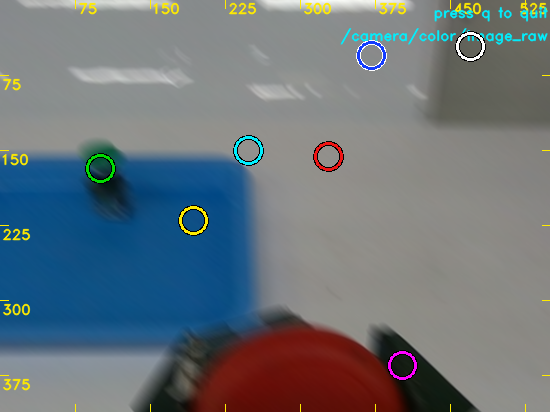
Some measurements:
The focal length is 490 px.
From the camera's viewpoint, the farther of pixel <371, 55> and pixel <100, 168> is pixel <371, 55>.
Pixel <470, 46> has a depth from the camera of 30.5 in.
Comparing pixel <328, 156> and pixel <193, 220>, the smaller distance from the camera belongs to pixel <193, 220>.
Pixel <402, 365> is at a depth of 3.3 in.
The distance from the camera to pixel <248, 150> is 25.6 in.
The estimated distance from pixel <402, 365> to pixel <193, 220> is 17.7 in.
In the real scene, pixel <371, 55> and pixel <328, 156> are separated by 7.0 in, point to point.
